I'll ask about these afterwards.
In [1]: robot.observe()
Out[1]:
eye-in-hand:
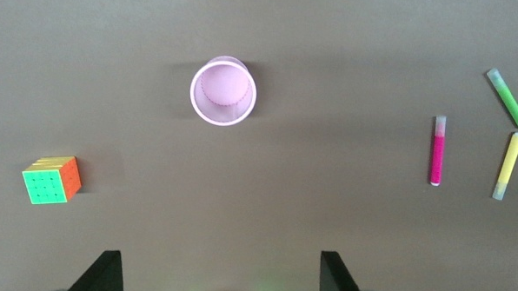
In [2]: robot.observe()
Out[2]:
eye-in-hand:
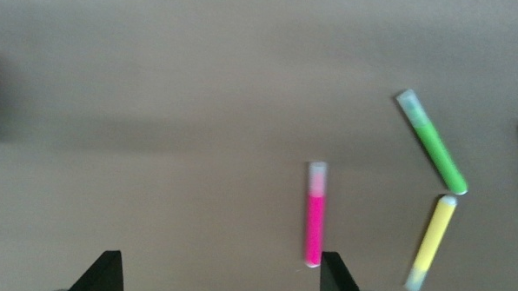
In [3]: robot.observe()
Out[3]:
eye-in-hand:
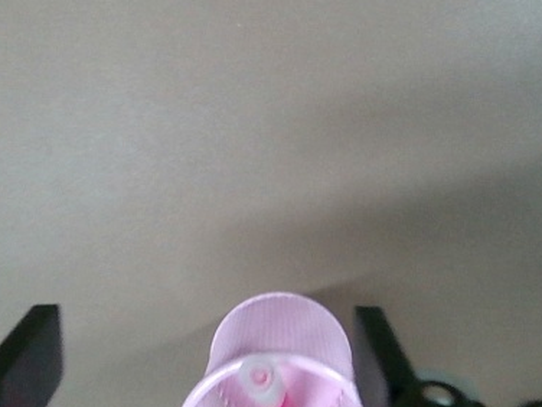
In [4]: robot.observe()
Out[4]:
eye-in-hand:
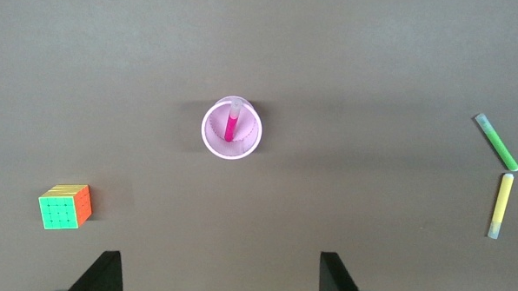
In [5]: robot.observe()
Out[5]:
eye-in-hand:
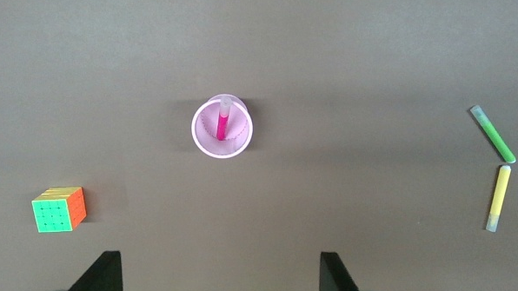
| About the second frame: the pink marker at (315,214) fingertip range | 21.9 centimeters |
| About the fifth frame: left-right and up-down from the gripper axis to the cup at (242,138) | right by 0.9 centimeters, then up by 3.9 centimeters |
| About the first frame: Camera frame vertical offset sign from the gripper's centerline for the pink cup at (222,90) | up |
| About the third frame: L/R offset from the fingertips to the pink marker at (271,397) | right by 2.6 centimeters |
